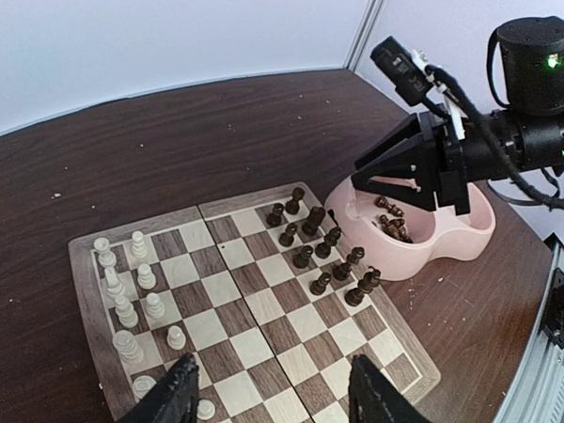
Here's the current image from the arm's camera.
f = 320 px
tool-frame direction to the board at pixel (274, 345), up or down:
down
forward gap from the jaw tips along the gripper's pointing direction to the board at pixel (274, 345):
4.8 in
